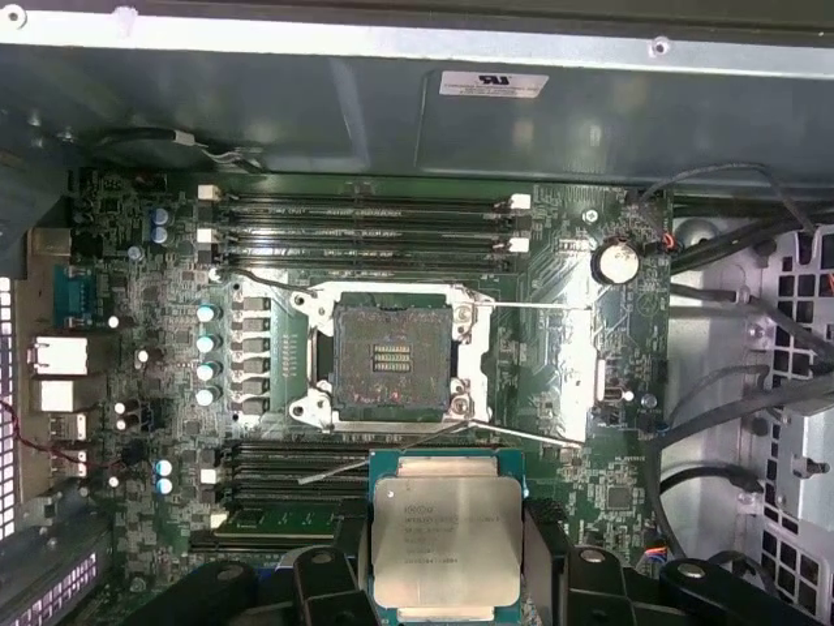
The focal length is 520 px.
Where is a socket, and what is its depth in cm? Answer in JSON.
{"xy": [391, 354], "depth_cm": 26.2}
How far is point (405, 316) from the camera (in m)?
0.261
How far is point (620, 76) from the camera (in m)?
0.137
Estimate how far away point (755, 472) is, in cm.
28.6
